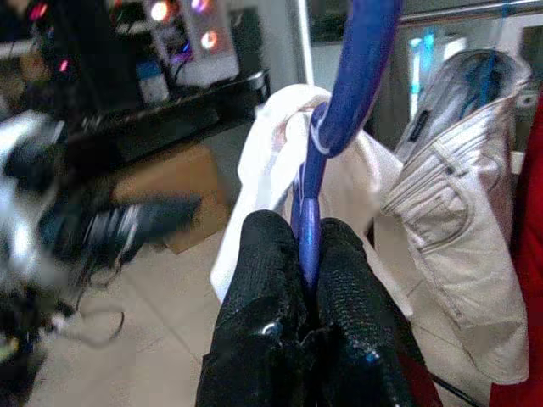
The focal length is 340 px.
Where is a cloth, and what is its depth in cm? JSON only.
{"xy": [450, 198], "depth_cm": 39.1}
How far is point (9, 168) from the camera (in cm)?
17.8
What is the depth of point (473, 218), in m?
0.381
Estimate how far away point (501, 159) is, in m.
0.366
